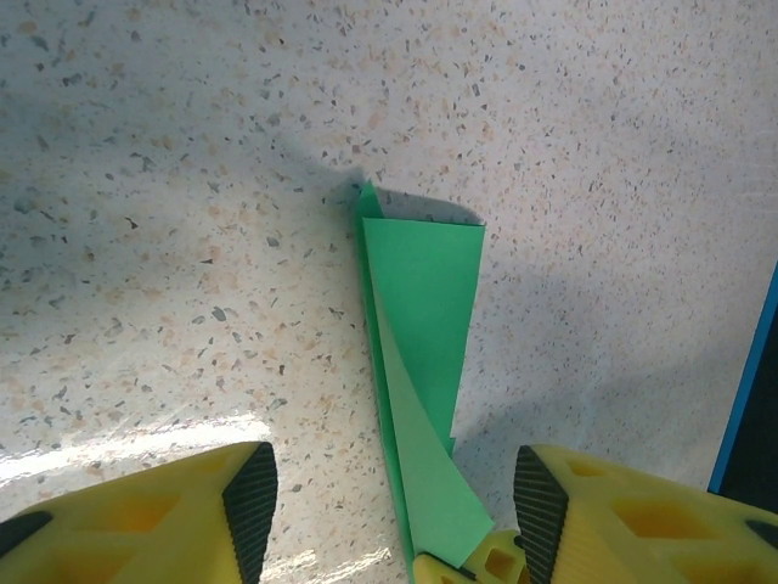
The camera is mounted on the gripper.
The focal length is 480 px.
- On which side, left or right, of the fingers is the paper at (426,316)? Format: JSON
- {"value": "right"}
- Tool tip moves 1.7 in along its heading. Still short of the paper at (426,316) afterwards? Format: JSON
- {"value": true}
